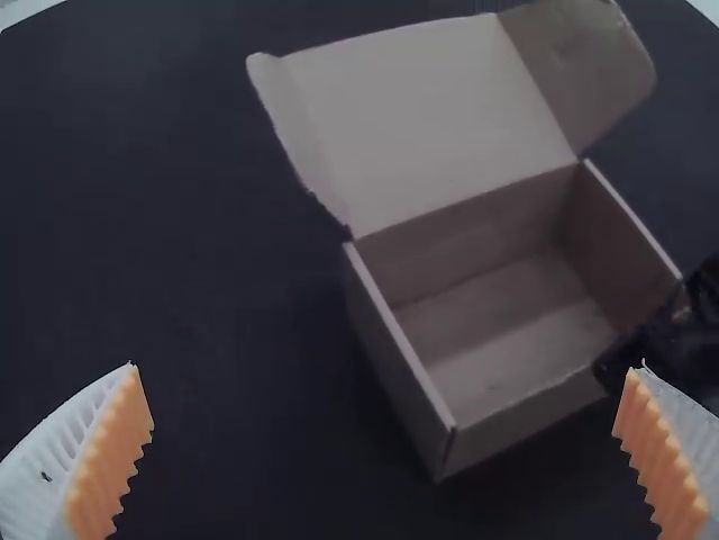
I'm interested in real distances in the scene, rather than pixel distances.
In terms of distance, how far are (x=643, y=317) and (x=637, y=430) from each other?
11.06 inches

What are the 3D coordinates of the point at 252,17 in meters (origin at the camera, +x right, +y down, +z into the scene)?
(-0.158, -0.309, 0.650)

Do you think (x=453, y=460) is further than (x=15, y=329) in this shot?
No

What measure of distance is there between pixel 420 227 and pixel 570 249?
138 millimetres

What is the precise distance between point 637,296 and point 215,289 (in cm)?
29.4

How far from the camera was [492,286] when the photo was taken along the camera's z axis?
441 millimetres

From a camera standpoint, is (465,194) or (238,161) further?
(238,161)

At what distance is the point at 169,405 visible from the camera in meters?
0.382

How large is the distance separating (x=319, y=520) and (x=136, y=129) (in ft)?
1.312

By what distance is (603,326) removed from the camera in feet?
1.380

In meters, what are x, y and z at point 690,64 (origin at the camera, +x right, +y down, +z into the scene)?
(0.375, -0.268, 0.634)

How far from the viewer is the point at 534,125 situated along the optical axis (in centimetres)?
38.7

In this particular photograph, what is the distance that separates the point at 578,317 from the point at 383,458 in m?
0.171

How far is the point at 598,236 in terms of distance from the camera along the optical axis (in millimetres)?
402

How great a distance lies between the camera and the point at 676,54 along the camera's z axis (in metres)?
0.646

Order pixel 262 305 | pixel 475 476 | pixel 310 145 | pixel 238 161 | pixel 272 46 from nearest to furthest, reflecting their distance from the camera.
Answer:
pixel 310 145 → pixel 475 476 → pixel 262 305 → pixel 238 161 → pixel 272 46

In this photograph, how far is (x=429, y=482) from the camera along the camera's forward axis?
35.9 centimetres

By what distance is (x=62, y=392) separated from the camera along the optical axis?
15.02 inches

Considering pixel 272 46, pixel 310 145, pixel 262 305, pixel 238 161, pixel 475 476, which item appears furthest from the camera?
pixel 272 46

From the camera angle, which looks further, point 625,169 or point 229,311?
point 625,169

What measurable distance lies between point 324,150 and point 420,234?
0.253 ft

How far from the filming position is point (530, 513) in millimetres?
347

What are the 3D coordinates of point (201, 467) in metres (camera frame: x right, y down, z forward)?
(-0.117, 0.117, 0.359)
